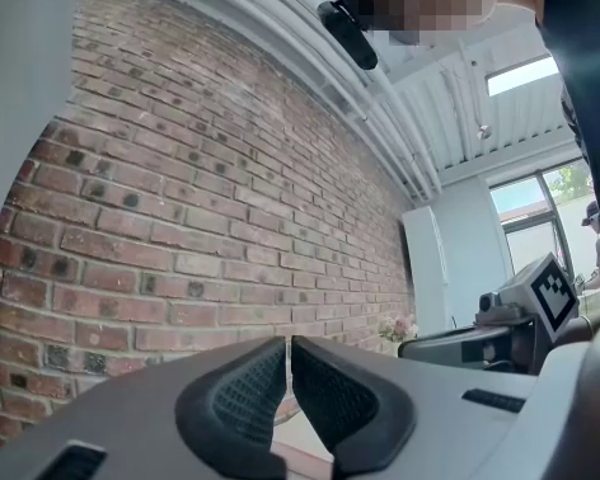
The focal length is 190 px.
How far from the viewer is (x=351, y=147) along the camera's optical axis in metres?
1.518

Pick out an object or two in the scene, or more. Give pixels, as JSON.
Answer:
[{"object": "window", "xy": [543, 212]}]

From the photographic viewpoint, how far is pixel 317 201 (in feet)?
2.974

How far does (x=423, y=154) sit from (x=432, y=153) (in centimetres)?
98.8

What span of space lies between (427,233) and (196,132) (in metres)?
2.009

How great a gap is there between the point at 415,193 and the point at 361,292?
2.908 m

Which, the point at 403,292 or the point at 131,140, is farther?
the point at 403,292

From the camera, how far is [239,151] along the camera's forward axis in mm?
628

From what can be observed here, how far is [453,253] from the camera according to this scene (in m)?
2.641

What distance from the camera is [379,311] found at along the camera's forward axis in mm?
1145

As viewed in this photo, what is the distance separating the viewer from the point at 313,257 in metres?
0.779

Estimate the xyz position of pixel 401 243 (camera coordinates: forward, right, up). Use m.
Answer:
(1.866, 1.039, -0.030)

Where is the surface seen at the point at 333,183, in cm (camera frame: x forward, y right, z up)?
(108.2, 19.5, 32.6)

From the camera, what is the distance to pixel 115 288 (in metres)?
0.292

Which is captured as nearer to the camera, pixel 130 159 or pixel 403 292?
pixel 130 159

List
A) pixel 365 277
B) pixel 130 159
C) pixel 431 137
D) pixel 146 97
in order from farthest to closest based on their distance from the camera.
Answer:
1. pixel 431 137
2. pixel 365 277
3. pixel 146 97
4. pixel 130 159

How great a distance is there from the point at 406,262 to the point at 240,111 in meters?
1.950

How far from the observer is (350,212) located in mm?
1148
